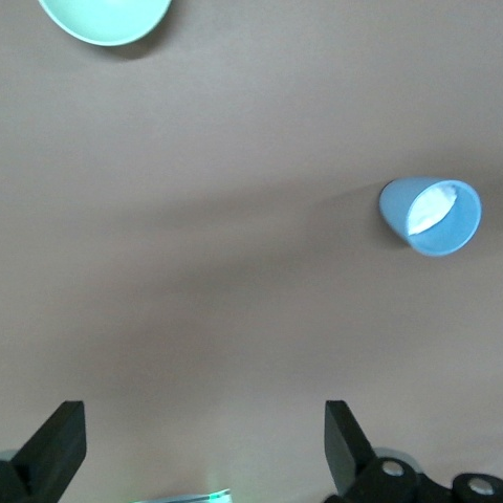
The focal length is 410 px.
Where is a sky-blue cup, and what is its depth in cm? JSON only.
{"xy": [432, 212], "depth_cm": 48.2}
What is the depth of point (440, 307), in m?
0.563
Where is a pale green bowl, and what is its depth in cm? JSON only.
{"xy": [99, 21], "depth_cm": 40.9}
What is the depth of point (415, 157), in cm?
49.3
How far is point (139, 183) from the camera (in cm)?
48.4
